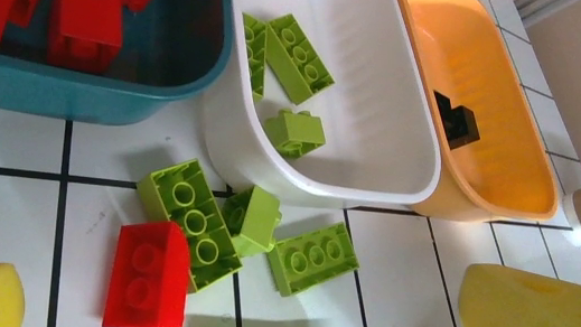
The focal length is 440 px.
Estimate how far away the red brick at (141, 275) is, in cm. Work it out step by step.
True span ≈ 3.7 cm
Edges: (110, 271), (187, 281)
Apparent span = √((187 - 110)² + (281 - 271)²) = 78 px
Depth = focal length × true span / apparent span = 440 × 3.7 / 78 = 20.9 cm
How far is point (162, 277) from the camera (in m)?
0.20
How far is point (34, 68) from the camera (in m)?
0.17
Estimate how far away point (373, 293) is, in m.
0.31
